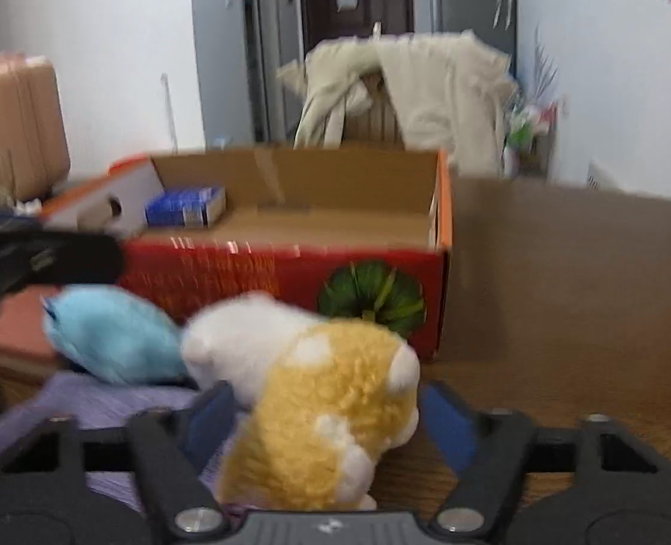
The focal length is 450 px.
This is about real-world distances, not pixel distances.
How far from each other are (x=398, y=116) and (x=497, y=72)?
26.4 cm

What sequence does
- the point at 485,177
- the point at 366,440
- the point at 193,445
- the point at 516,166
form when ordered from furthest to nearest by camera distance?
1. the point at 516,166
2. the point at 485,177
3. the point at 366,440
4. the point at 193,445

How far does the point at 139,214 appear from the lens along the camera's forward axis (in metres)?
0.442

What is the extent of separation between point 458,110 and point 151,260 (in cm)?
88.5

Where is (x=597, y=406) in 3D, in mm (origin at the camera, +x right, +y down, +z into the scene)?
(143, 72, 205)

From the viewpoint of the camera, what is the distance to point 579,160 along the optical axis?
4.542 ft

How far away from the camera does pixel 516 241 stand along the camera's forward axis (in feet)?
1.259

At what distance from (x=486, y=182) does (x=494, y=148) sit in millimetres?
499

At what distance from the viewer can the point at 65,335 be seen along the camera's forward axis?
19.5 centimetres

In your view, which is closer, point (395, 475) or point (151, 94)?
point (395, 475)

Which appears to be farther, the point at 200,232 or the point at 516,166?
the point at 516,166

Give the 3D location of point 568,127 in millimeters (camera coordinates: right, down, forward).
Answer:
(905, -570, 1495)

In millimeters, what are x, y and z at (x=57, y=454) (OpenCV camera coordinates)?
(-55, 36, 70)

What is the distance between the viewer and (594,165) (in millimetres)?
1215

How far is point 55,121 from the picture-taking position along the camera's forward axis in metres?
0.586

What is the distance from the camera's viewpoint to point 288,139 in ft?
13.917

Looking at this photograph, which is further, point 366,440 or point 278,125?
point 278,125

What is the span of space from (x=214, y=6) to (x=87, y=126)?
1.272 meters

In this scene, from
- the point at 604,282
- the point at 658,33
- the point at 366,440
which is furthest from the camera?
the point at 658,33

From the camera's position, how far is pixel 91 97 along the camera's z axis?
8.814 feet

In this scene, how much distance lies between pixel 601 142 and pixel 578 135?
9.28 inches

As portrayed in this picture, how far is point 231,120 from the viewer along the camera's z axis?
3.082 meters

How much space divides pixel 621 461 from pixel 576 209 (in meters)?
0.452
